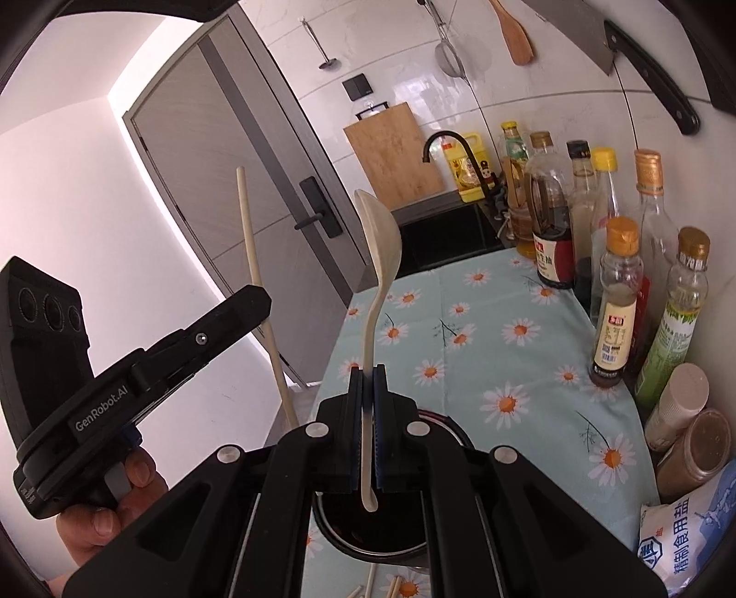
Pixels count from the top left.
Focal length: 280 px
Is the distance from the camera to the spot at (x=356, y=163) greater than the distance to the spot at (x=534, y=162)? Yes or no? Yes.
The spot at (x=397, y=195) is further than the spot at (x=566, y=271) by how much? 61.9 cm.
Judging from the image, how far is the spot at (x=534, y=162) from the spot at (x=469, y=365)? 32.2 cm.
The spot at (x=541, y=378) and the spot at (x=415, y=376): which one is nearer to the camera? The spot at (x=541, y=378).
From where this photo was taken, how far away is the spot at (x=469, y=365)? 38.1 cm.
How far from the spot at (x=566, y=271) is the spot at (x=541, y=378)? 19.1 cm.
How far is it from the spot at (x=397, y=195) over to the spot at (x=415, y=376)? 77.5 cm.
